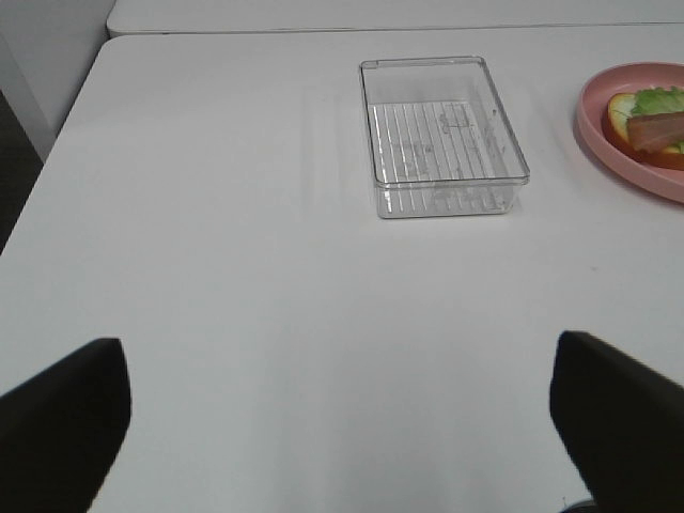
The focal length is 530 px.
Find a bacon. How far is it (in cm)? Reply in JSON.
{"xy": [652, 133], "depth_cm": 50.7}
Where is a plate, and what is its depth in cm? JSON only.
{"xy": [633, 77], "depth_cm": 59.4}
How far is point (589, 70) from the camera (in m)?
0.637
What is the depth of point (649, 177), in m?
0.486
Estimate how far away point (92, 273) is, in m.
0.442
